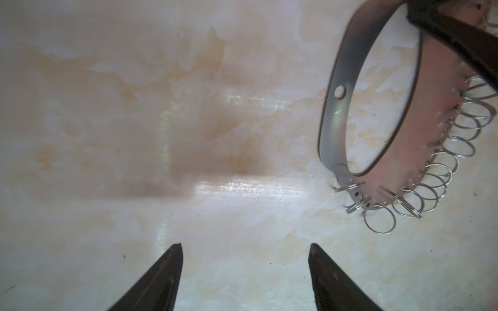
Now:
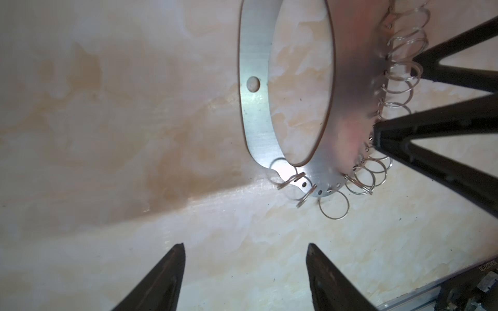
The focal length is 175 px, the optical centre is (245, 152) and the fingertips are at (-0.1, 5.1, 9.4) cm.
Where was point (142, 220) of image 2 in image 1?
[215, 191]
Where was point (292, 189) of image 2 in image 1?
[344, 196]
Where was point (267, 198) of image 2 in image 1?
[320, 198]
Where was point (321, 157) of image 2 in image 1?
[377, 172]
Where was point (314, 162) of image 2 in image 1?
[370, 175]
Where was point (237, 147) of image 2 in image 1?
[309, 145]
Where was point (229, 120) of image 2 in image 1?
[310, 119]
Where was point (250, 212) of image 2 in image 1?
[302, 208]
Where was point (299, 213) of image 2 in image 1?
[343, 219]
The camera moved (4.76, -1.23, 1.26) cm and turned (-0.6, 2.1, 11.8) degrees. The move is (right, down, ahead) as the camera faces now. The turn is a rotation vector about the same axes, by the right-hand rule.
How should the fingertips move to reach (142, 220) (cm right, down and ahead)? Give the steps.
Match in image 1: (215, 191)
Lens distortion: small
Without the rotation = (215, 191) rotated by (0.6, -2.1, -11.8) degrees = (217, 195)
Disparity in x = 217 - 142 = 75 px
Pixels from centre = 217 - 245 = -28 px
Depth = (focal length × move right - pixels from centre × move ahead) / disparity = (175 × 4.76 - (-28) × 1.26) / 75 = (833 - (-35.28)) / 75 = 868.28 / 75 = 11.6 cm
Right of the camera ≈ -6.8 cm
Down from the camera ≈ 4.3 cm
From the fingertips = (right, down, depth) - fingertips = (-6.8, 4.3, 11.6) - (-0.1, 5.1, 9.4) = (-6.7, -0.8, 2.2) cm
Between the fingers? no
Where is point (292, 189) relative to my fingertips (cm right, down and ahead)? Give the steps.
Match in image 1: (344, 196)
Lens distortion: small
Without the rotation = (344, 196) rotated by (0.6, -2.1, -11.8) degrees = (342, 173)
Disparity in x = 342 - 292 = 50 px
Pixels from centre = 342 - 245 = 97 px
Depth = (focal length × move right - pixels from centre × move ahead) / disparity = (175 × 4.76 - 97 × 1.26) / 50 = (833 - 122.22) / 50 = 710.78 / 50 = 14.2 cm
Right of the camera ≈ 3.9 cm
Down from the camera ≈ 2.8 cm
From the fingertips = (right, down, depth) - fingertips = (3.9, 2.8, 14.2) - (-0.1, 5.1, 9.4) = (4.0, -2.3, 4.8) cm
Between the fingers? no
